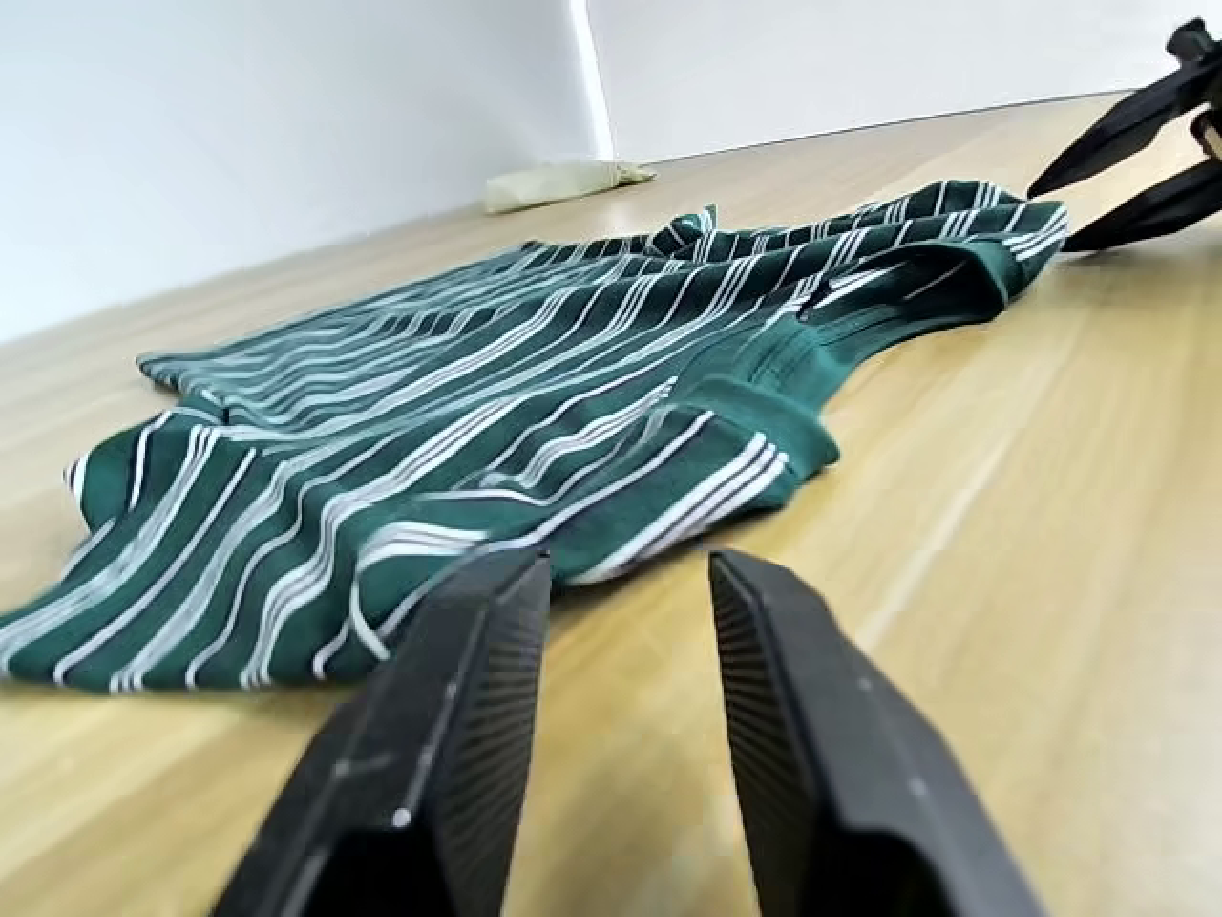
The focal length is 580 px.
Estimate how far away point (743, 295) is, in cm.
29.5
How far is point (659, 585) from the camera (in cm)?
14.7
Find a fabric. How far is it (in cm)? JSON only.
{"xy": [587, 402], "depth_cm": 22.5}
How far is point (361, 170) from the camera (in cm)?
74.7
